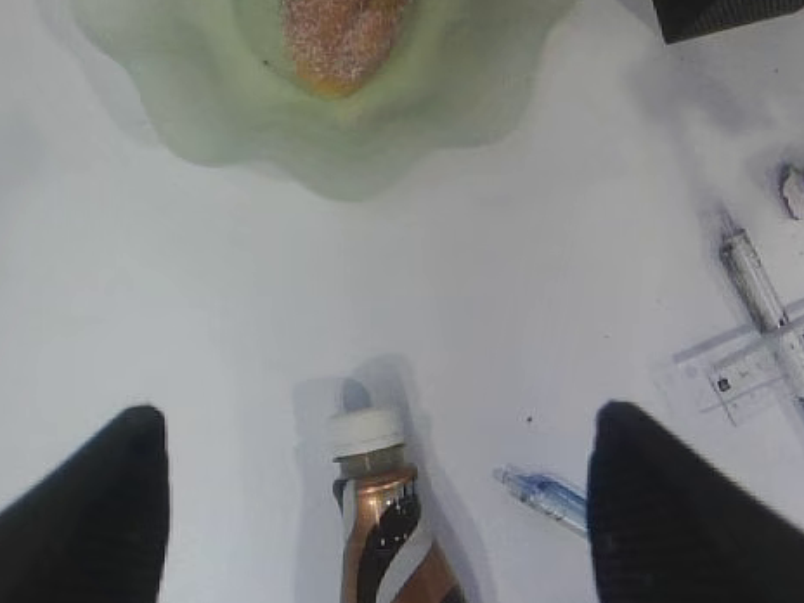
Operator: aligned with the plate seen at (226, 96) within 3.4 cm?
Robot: no
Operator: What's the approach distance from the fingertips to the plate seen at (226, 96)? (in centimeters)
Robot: 29.8 cm
